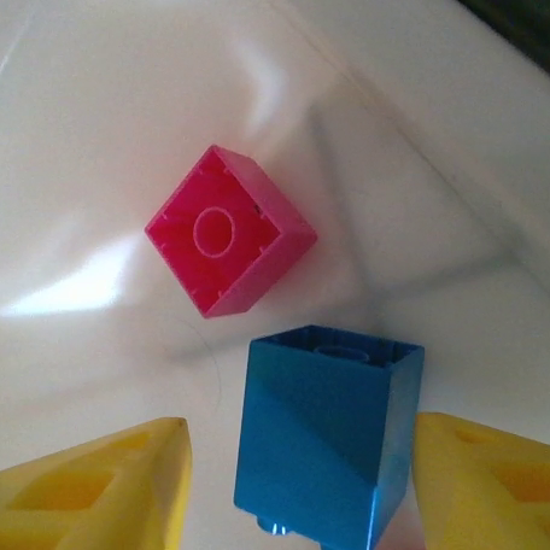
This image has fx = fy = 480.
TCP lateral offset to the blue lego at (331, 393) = Right: 0.6 centimetres.
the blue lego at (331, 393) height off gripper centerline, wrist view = Up: 0.8 centimetres.
